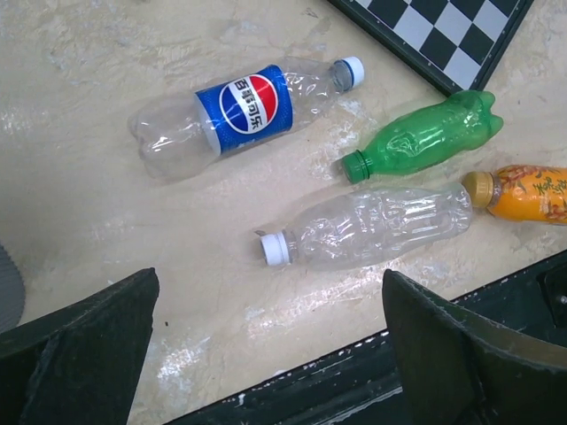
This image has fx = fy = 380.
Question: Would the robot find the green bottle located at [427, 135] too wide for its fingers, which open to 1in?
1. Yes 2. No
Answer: 1

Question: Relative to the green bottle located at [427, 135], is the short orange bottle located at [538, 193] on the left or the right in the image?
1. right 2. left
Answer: 1

